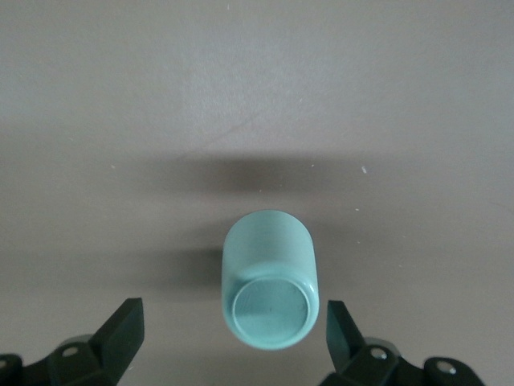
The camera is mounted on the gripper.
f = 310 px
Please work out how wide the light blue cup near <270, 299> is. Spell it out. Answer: two inches
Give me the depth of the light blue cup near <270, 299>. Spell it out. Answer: seven inches
